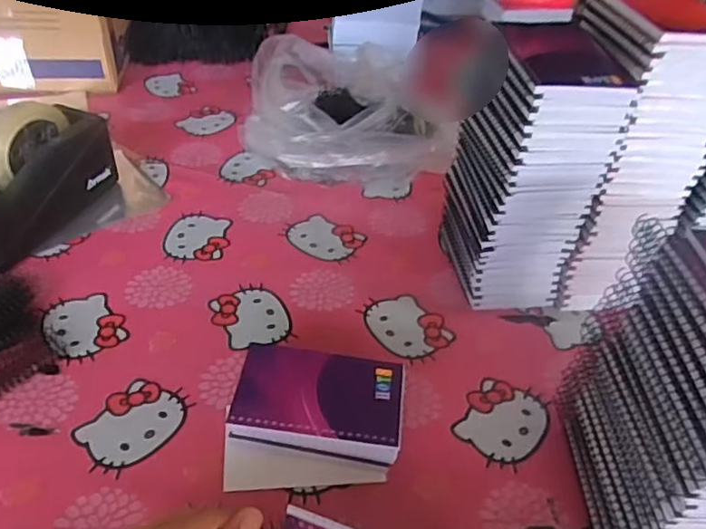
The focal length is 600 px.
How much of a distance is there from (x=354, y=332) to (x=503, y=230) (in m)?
0.17

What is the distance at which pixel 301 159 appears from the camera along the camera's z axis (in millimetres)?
754

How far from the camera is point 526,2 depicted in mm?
1138

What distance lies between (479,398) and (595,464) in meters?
0.12

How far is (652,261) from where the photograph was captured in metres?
0.41

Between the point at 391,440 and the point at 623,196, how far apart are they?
0.32 m

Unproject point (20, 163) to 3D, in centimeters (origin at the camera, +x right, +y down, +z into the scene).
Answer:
(-36.6, -11.1, 64.7)

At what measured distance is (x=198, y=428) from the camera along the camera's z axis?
50.8cm

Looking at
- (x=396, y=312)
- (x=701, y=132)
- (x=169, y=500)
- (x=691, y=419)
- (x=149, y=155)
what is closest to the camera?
(x=691, y=419)

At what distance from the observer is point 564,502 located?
1.584 feet

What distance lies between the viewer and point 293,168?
2.521 feet

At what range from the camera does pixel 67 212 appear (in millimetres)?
693

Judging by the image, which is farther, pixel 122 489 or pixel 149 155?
pixel 149 155

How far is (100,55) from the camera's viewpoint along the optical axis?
89.8 cm

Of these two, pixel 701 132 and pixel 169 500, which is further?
pixel 701 132

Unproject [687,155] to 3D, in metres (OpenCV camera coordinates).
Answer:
(0.297, -0.097, 0.546)

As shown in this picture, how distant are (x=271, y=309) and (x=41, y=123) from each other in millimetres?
342

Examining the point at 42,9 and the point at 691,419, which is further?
the point at 42,9

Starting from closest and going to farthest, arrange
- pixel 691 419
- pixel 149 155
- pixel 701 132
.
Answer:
pixel 691 419 < pixel 701 132 < pixel 149 155

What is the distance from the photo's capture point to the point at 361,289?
0.65m

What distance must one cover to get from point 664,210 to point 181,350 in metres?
0.48

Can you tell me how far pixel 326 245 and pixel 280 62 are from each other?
25.5 centimetres

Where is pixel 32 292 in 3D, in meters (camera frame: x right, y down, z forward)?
(-0.330, 0.028, 0.606)
